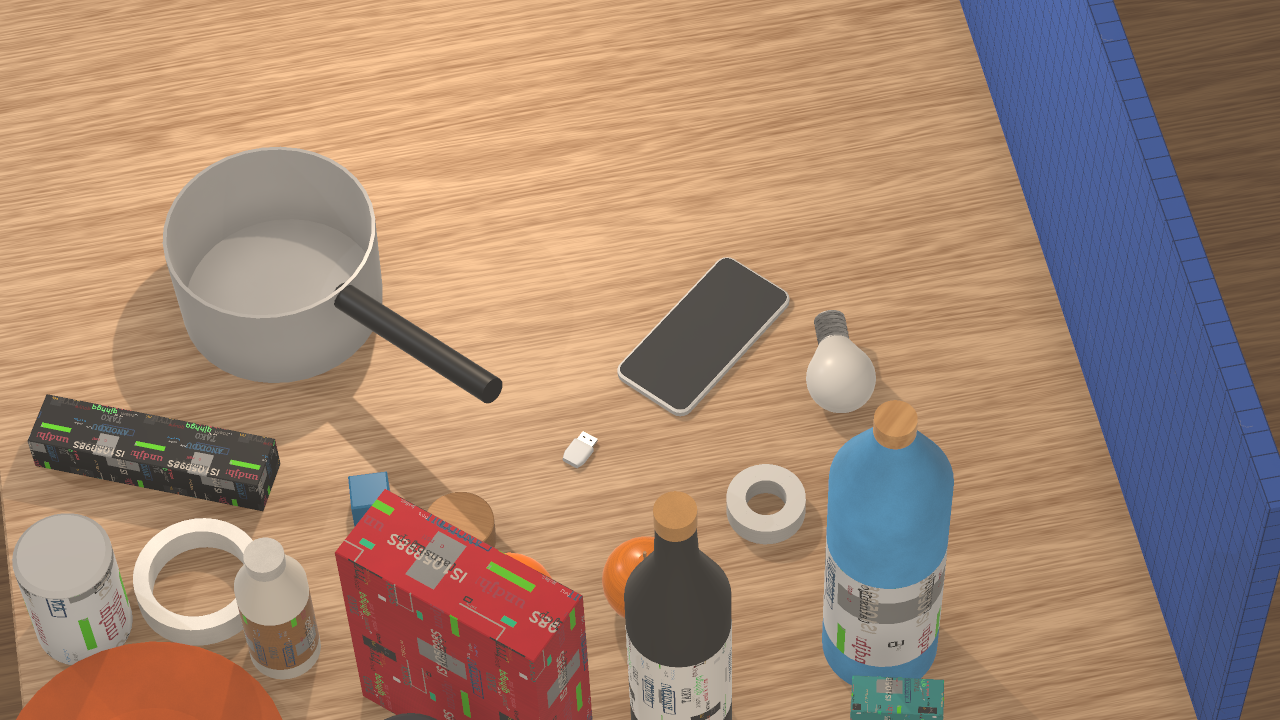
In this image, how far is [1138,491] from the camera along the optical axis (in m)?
2.52

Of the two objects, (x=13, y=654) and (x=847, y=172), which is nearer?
(x=847, y=172)

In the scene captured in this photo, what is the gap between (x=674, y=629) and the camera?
2.30 meters

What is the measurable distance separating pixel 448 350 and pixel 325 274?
22.2 centimetres

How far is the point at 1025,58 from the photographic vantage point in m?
2.65

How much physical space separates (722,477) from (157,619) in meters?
0.45

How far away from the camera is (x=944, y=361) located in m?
2.65

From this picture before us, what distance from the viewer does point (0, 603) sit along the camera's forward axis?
3.65m

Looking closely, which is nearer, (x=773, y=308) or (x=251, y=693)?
(x=251, y=693)

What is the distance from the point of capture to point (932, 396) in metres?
2.63

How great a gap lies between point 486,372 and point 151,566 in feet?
0.99

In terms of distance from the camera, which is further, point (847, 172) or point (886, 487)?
point (847, 172)

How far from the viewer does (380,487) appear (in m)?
2.56

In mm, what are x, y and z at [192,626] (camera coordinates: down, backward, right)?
(203, -2505, -341)

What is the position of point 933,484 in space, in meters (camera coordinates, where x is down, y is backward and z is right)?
(0.087, -2.291, 0.204)

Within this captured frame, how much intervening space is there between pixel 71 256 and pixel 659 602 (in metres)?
0.71

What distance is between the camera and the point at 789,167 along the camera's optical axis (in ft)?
9.08
